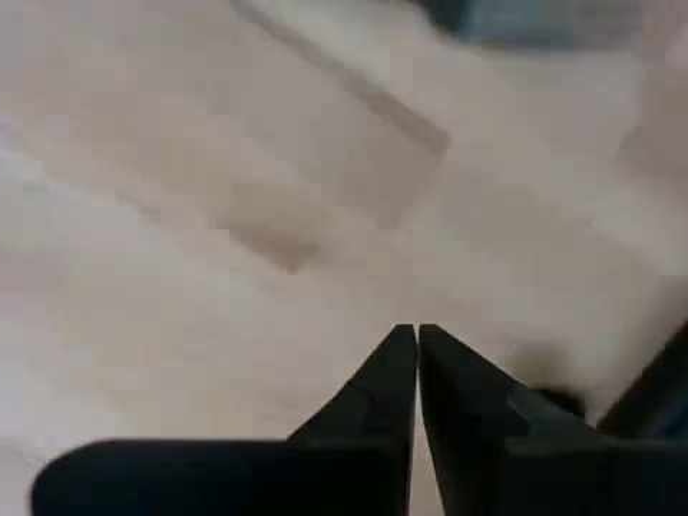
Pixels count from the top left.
Input: what depth is pixel (381, 187) at
Output: Measured from the camera, pixel (381, 187) is 17.4 cm away.
Input: Tell me the distance from the viewpoint to pixel (614, 63).
Output: The camera sees pixel (614, 63) at a depth of 15.7 cm.
Input: Tell me how far into the scene pixel (508, 364) sits, measured from the camera.
Output: The camera sees pixel (508, 364) at a depth of 18.7 cm.
Input: dist pixel (359, 242) to pixel (536, 238)?
Output: Pixel (359, 242) and pixel (536, 238) sit about 6.8 cm from each other.
Input: Camera distance of pixel (536, 238)?
Output: From where the picture was taken, pixel (536, 238) is about 17.4 cm away.
Input: What's the distance to pixel (353, 78) from the camera position?
Output: Pixel (353, 78) sits 16.6 cm from the camera.
